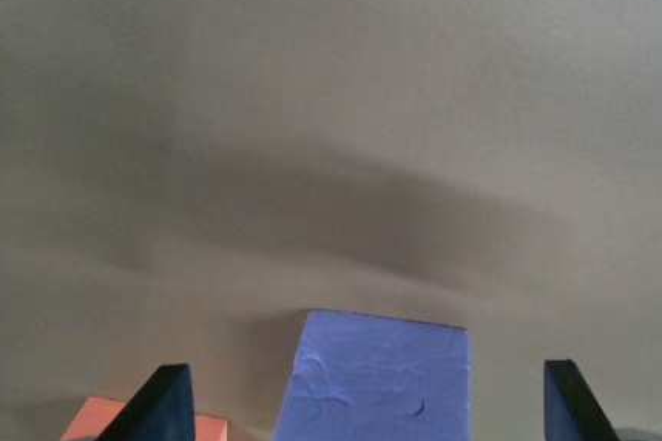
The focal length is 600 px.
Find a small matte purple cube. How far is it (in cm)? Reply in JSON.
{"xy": [372, 427], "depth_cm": 17.4}
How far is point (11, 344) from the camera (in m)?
0.24
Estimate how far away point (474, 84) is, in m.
0.17
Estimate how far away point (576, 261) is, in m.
0.20
